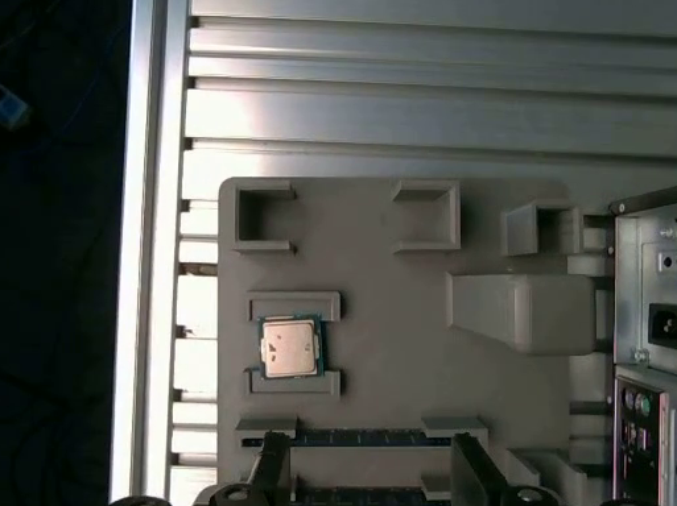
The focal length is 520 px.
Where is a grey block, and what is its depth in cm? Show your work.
Pixel: (540, 314)
Edge pixels: (521, 274), (521, 352)
Size in the image = 352 - 274 = 78 px
True size: about 2.8 cm
Depth = focal length * true size / size in the image = 520 * 2.8 / 78 = 18.7 cm
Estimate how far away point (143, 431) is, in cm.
32.6
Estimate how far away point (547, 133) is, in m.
0.34
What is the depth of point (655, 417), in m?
0.28
